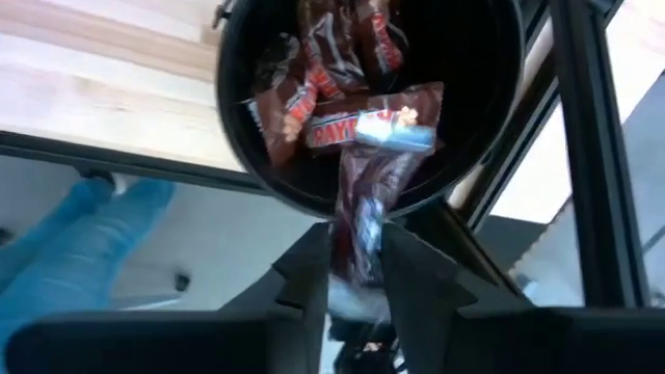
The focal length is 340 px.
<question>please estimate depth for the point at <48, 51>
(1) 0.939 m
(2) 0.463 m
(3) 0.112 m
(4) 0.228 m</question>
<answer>(4)</answer>
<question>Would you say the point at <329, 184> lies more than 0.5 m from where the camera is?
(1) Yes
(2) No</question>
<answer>(2)</answer>
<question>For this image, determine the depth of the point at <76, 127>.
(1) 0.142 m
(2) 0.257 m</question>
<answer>(2)</answer>
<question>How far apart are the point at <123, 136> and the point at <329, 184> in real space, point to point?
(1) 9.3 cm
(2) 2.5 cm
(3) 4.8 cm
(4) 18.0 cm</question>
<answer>(4)</answer>
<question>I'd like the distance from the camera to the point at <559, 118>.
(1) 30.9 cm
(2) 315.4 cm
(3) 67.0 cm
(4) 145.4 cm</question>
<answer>(1)</answer>
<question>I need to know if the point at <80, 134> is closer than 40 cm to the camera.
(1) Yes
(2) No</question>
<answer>(1)</answer>
